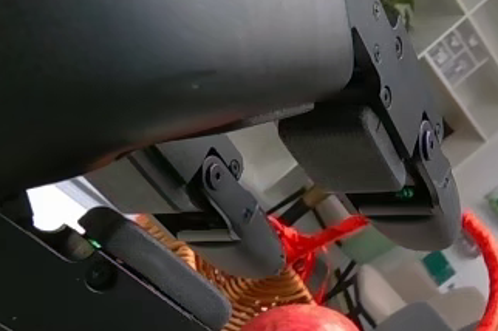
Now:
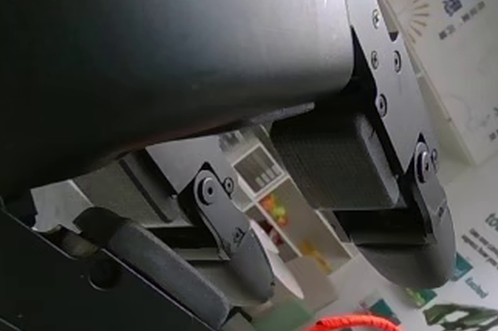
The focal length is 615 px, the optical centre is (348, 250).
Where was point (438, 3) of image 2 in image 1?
out of view
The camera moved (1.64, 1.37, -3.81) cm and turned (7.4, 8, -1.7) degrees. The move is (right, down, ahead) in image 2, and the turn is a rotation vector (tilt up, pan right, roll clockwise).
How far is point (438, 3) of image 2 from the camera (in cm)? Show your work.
Match in image 1: out of view, so can't triangulate
Depth by eye ≈ 363.3 cm
